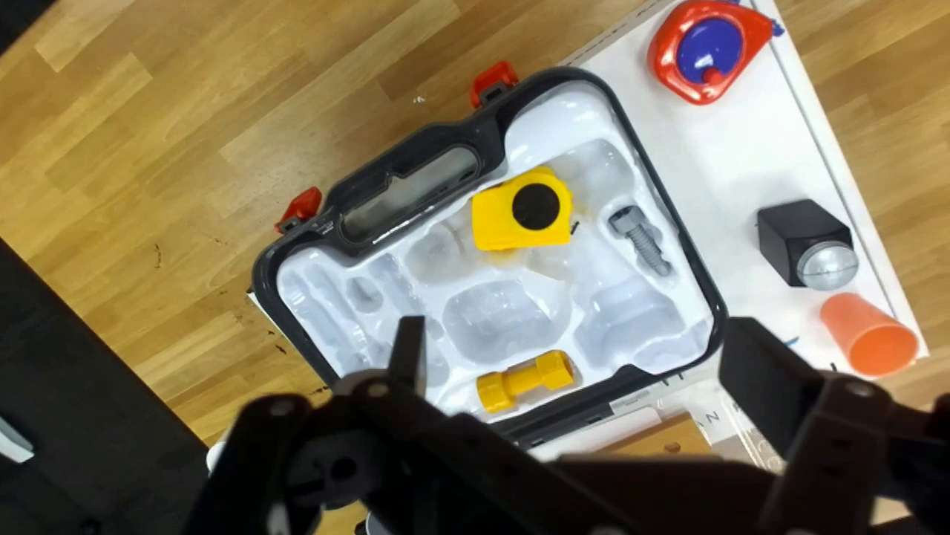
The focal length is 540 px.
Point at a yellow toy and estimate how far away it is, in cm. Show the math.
Location: (522, 209)
Edge pixels: (472, 212), (571, 203)
Span in pixels = sqrt((571 - 472)^2 + (212 - 203)^2) = 99 px
Physical span: about 6.3 cm
Distance = focal length * physical span / span in pixels = 540 * 6.3 / 99 = 34.4 cm
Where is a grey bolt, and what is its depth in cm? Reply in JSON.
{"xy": [628, 220], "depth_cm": 32.7}
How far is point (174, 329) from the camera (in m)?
0.595
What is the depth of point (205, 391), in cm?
62.7
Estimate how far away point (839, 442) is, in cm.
9.1
